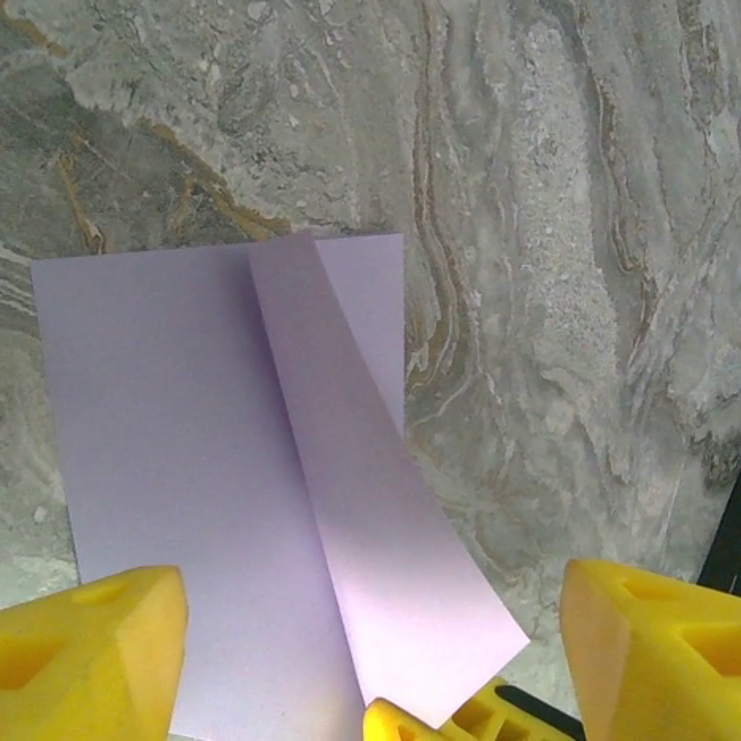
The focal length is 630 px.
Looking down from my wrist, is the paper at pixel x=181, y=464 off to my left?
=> yes
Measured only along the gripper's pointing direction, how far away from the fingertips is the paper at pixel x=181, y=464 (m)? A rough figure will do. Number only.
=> 0.05
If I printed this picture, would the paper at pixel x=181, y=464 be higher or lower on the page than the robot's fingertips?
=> higher
